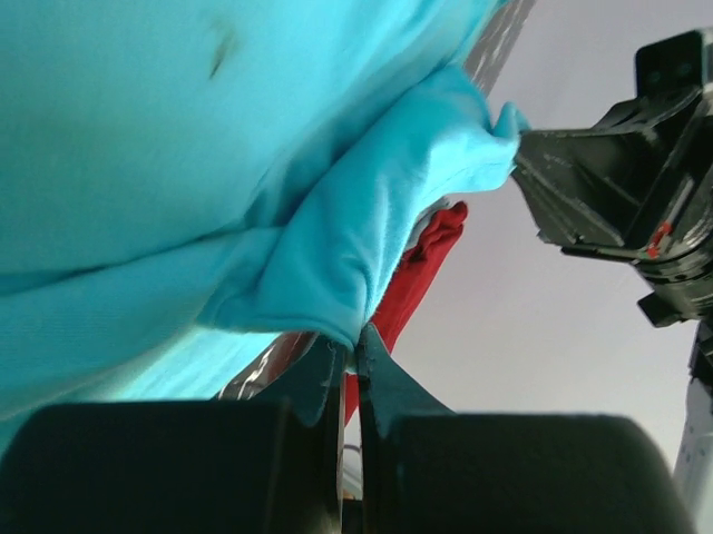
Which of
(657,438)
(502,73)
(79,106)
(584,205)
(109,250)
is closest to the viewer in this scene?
(79,106)

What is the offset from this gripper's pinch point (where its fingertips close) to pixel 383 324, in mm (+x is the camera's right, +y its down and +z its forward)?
(26, 30, 255)

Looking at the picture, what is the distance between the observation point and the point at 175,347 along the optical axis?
0.12m

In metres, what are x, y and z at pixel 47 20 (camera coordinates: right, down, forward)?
(-0.039, -0.032, 0.055)

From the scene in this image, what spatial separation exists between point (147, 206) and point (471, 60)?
300mm

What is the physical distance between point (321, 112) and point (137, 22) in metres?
0.07

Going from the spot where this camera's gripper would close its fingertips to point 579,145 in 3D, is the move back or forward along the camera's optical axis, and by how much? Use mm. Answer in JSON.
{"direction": "forward", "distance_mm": 72}

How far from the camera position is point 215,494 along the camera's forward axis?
0.097ft

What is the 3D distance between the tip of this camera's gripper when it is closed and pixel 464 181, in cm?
8.3

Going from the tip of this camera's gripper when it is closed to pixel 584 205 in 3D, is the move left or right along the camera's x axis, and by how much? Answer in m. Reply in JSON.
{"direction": "right", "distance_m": 0.120}

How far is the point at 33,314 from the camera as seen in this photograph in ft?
0.24

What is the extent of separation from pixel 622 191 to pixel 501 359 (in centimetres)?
47.6

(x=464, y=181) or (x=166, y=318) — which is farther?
(x=464, y=181)

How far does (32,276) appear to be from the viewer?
0.240 feet

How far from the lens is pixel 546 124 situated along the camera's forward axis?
0.54 metres

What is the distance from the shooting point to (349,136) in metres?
0.16

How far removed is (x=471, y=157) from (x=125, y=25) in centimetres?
14.0

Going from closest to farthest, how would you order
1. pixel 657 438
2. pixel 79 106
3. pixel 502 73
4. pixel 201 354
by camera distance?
pixel 79 106 → pixel 201 354 → pixel 502 73 → pixel 657 438

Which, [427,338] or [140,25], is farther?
[427,338]

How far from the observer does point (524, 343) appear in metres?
0.64

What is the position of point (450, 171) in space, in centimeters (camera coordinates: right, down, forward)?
(3.7, -4.0, 17.4)

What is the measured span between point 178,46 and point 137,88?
0.035 ft

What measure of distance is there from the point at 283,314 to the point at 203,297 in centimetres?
2.4

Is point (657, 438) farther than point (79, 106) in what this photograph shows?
Yes

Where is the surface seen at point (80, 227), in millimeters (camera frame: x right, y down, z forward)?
(-48, -8, 75)

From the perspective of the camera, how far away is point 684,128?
0.24 m

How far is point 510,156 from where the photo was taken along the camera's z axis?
0.646ft
